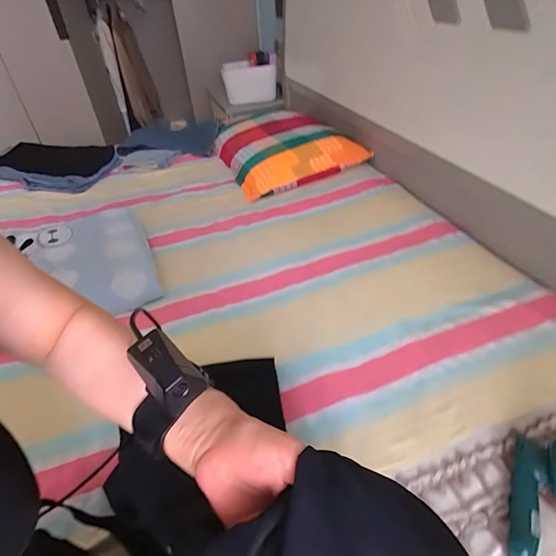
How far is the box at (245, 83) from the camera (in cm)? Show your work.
Edge pixels: (222, 81), (276, 81)
Real size: about 23.5 cm
Apparent size = 276 - 222 = 54 px
Focal length: about 380 px
Distance from the camera = focal length * real size / apparent size = 380 * 23.5 / 54 = 165.4 cm
